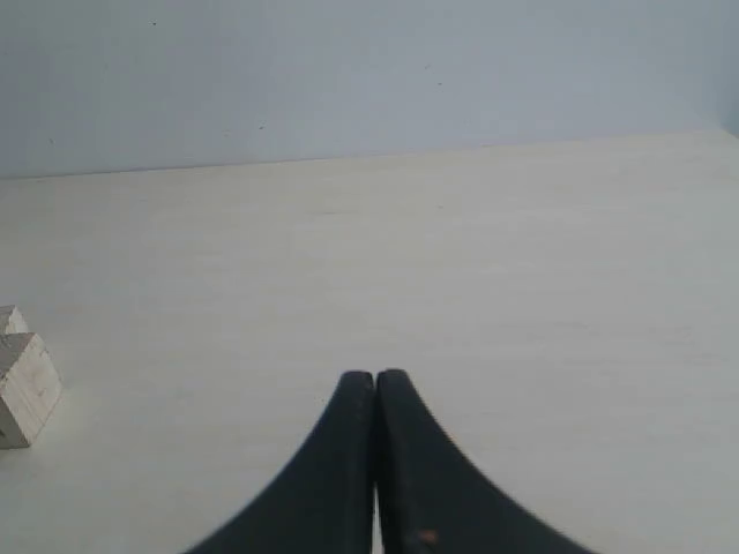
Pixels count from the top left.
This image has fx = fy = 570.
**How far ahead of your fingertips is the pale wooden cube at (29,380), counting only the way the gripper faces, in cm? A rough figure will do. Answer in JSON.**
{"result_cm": 20}

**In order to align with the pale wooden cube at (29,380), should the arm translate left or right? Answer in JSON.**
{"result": "left"}

